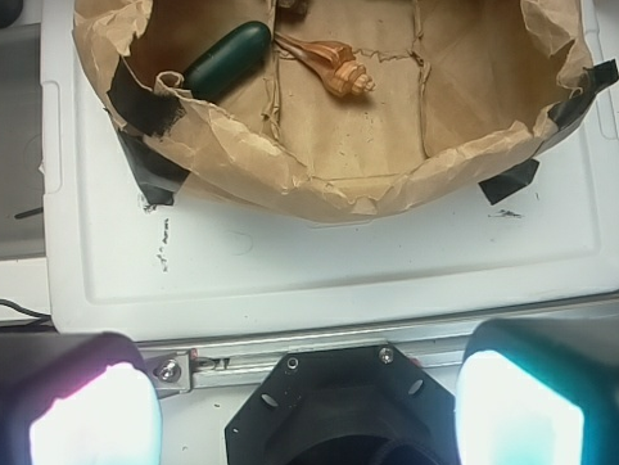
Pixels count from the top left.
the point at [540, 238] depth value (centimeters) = 29.0
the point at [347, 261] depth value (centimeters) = 28.6
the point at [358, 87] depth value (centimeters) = 27.3
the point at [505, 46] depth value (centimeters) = 29.0
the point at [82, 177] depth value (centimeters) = 28.5
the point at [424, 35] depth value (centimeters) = 29.2
